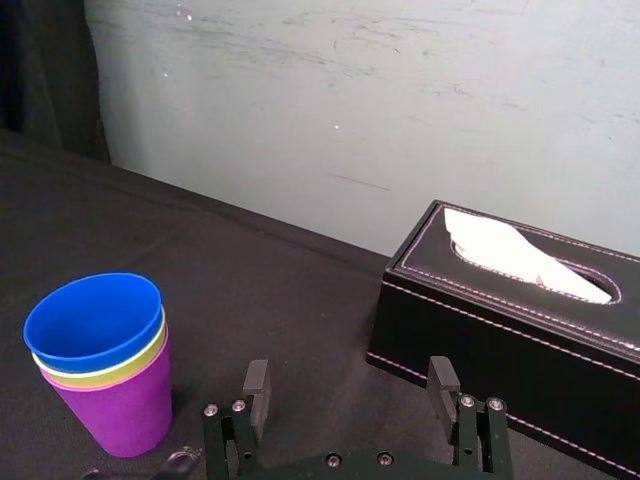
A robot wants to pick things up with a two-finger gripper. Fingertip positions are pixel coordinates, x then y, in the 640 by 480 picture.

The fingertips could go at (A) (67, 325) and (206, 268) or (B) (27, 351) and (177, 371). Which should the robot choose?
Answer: B

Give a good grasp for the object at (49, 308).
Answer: [[18, 384], [184, 318]]

